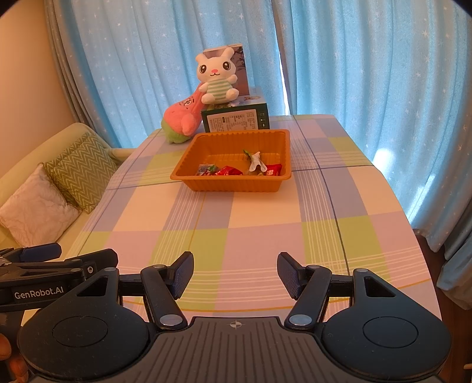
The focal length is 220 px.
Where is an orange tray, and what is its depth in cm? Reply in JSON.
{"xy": [220, 148], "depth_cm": 64.7}
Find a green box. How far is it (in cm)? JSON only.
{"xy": [246, 113], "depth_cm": 64.2}
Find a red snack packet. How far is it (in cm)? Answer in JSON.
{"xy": [273, 169], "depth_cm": 52.0}
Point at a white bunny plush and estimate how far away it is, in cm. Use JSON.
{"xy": [215, 72], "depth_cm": 59.0}
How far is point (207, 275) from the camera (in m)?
0.38
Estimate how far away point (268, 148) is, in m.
0.62
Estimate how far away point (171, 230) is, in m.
0.47
